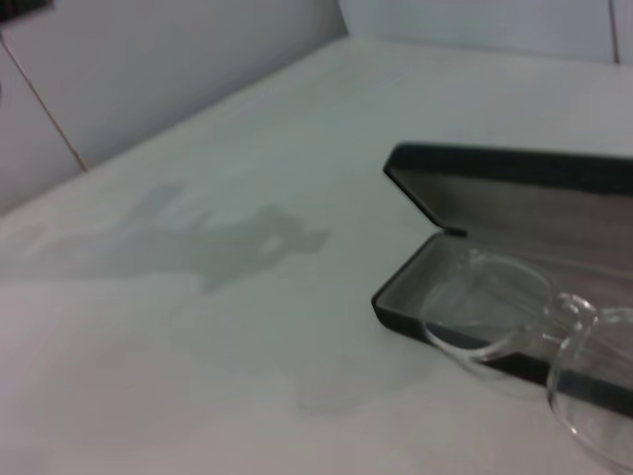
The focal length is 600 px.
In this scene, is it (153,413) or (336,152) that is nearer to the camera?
(153,413)

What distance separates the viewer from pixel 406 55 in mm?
650

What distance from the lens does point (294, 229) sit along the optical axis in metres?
0.424

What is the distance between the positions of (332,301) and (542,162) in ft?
0.481

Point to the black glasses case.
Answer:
(515, 198)

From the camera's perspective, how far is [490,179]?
0.250 metres

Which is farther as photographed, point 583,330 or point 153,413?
point 153,413

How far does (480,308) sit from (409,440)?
76 millimetres

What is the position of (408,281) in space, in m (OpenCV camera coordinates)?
(0.045, 0.022, 0.314)

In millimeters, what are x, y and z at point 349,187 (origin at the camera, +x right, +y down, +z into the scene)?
(20, -39, 448)

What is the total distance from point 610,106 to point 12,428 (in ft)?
1.415

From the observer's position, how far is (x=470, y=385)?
261mm

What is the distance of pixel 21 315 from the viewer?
450 mm

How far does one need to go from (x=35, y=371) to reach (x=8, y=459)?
7.2 centimetres

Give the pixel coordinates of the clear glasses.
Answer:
[504,317]

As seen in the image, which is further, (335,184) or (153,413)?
(335,184)

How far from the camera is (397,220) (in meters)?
0.390

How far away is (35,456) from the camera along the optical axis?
31.4 centimetres

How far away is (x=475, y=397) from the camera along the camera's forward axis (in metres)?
0.255
